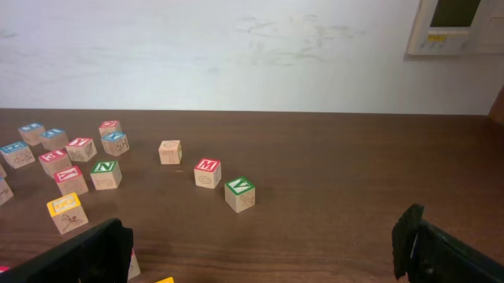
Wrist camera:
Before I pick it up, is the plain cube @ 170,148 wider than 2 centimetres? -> yes
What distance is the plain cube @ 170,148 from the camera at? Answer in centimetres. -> 41.6
